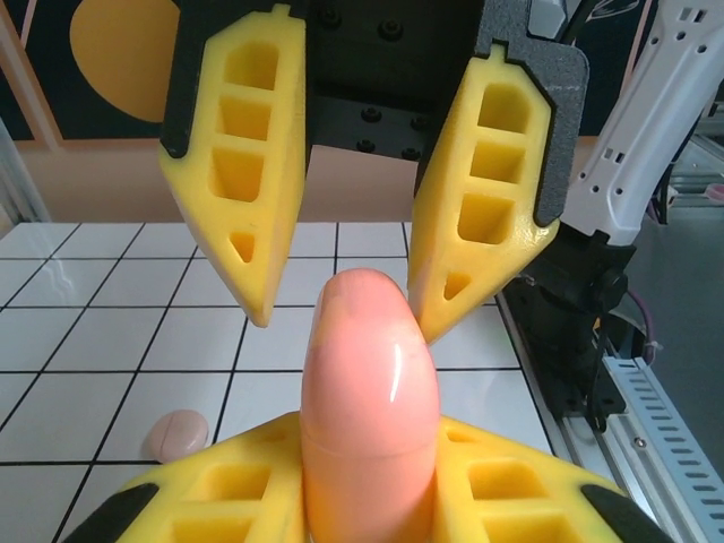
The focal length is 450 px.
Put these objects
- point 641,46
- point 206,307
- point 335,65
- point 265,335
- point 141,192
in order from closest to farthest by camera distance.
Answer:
point 335,65
point 265,335
point 206,307
point 641,46
point 141,192

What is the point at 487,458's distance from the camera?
7.1 cm

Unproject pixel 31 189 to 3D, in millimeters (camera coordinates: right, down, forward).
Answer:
(-536, -138, 722)

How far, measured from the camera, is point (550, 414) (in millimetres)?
421

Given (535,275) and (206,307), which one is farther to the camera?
(206,307)

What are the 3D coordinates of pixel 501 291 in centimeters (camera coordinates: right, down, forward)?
(17.8, 2.2, 56.1)

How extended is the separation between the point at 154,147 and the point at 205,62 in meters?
0.68

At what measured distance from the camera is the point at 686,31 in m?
0.32

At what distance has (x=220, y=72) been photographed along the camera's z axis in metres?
0.09

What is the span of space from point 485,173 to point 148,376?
0.45 m

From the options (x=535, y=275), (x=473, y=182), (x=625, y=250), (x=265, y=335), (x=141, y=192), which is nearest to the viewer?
(x=473, y=182)

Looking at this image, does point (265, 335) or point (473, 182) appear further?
point (265, 335)

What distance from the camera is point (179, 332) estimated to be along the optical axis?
1.662ft

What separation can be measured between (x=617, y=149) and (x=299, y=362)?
35.2 centimetres

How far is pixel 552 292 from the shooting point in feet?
1.41

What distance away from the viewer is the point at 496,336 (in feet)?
1.64

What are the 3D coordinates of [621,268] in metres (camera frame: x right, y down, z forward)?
(0.232, -0.005, 0.393)

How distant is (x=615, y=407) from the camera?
0.42 meters

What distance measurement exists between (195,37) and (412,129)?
72mm

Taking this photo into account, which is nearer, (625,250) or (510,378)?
(625,250)

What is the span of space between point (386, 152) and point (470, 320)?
0.40 metres

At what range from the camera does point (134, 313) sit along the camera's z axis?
530 mm

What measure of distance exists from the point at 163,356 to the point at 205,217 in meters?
0.44
